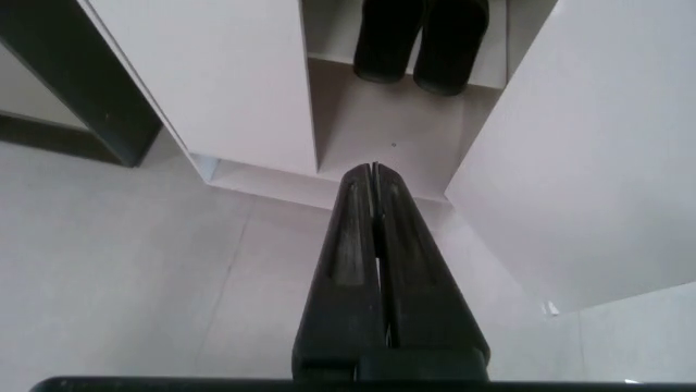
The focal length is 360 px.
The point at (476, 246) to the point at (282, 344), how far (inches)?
Roughly 16.4 in in a straight line.

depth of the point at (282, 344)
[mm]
It's about 652 mm away.

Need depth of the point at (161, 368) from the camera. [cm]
The point at (161, 368) sits about 64.0 cm away.

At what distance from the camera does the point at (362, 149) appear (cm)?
Roughly 67.0 cm.

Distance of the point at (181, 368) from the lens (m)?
About 0.640 m.

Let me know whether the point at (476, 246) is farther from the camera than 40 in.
no

